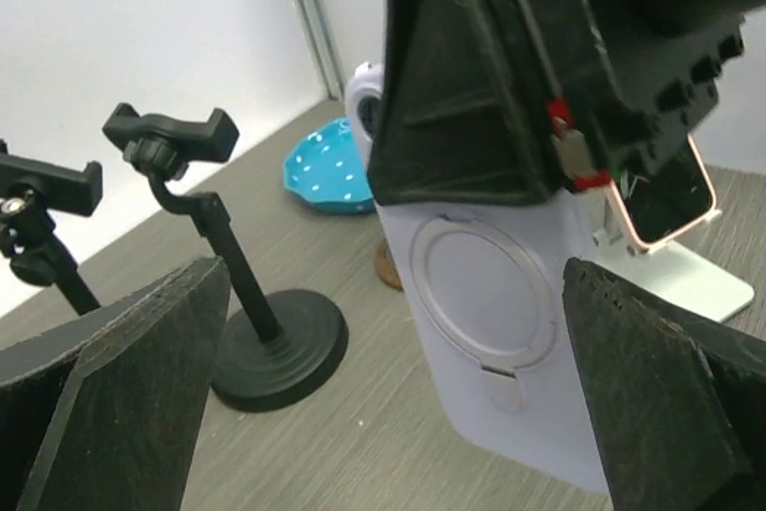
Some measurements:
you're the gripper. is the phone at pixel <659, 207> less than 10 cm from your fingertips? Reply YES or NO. NO
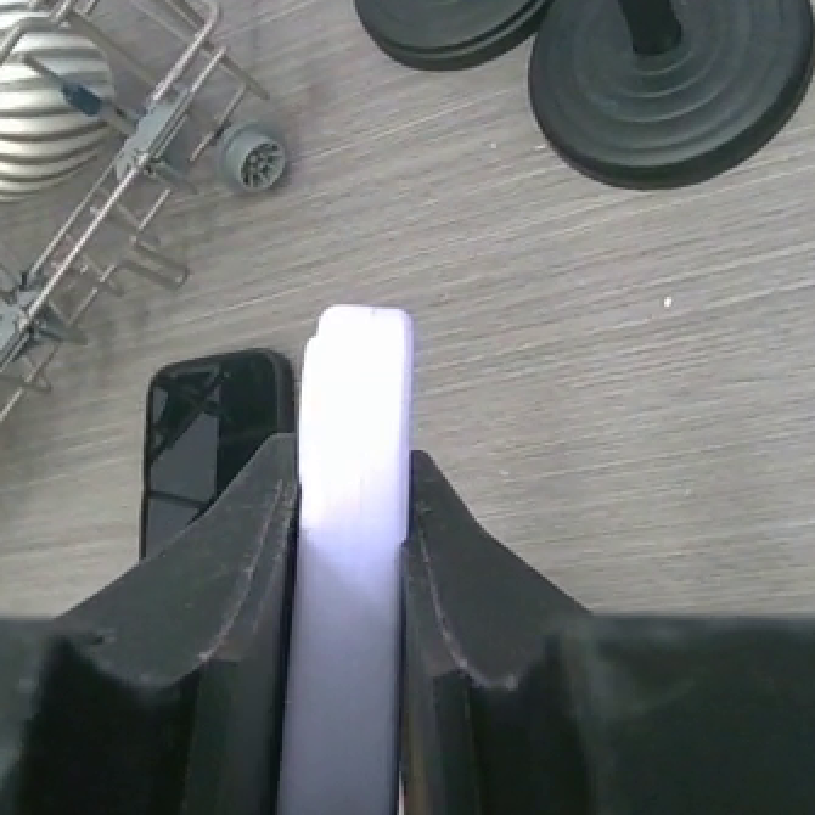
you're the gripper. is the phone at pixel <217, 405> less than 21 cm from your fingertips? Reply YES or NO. NO
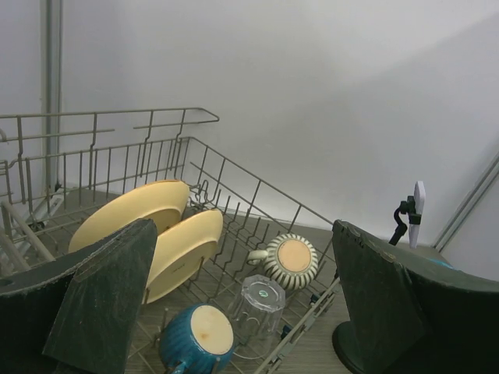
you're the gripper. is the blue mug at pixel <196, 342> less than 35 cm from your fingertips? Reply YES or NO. YES
